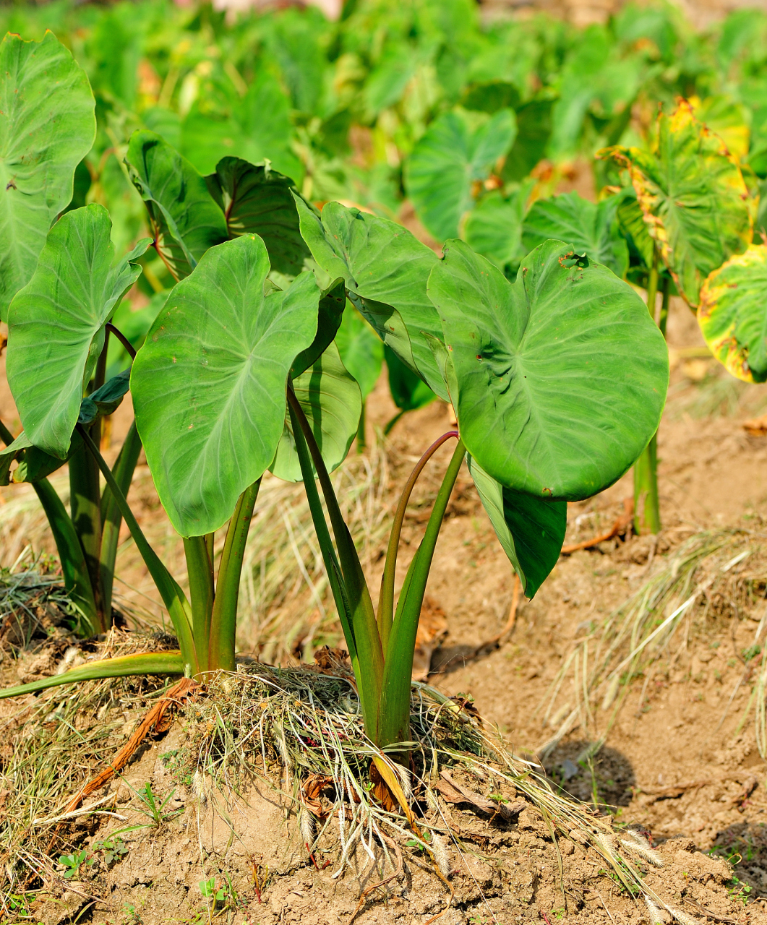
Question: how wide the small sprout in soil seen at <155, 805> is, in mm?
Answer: about 36 mm

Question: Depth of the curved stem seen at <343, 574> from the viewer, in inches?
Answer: about 47 in

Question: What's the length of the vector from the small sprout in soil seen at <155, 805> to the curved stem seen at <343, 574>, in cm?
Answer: about 27 cm

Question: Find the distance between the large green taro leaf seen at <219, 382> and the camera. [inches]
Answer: about 44 in

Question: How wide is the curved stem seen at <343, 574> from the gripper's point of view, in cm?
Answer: about 3 cm

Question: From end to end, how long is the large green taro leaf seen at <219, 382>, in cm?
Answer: about 25 cm

